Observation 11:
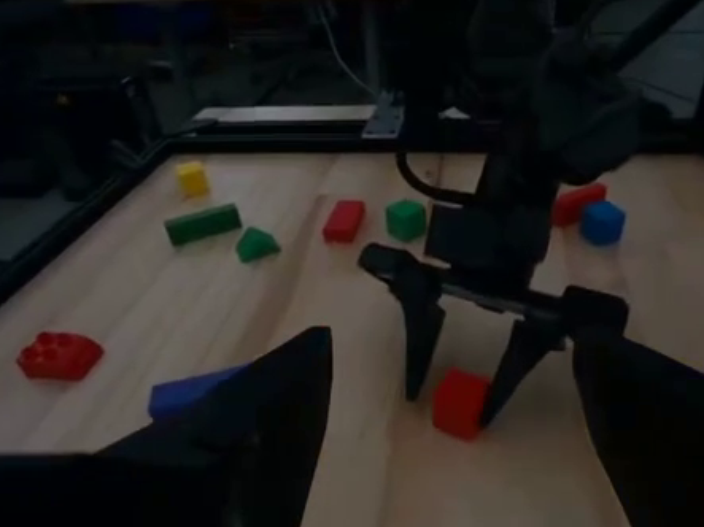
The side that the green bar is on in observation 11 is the left.
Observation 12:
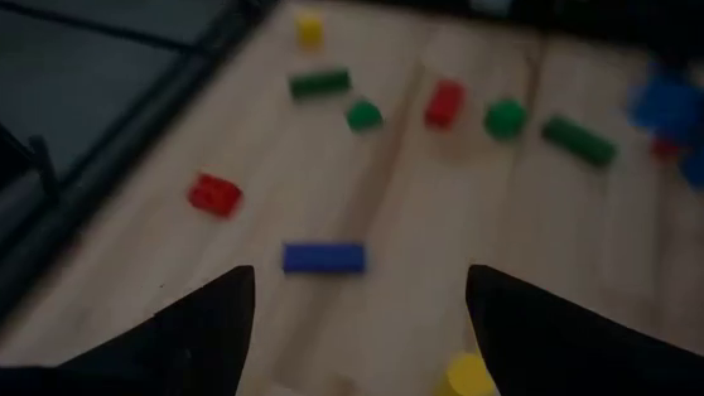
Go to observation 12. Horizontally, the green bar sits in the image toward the right.
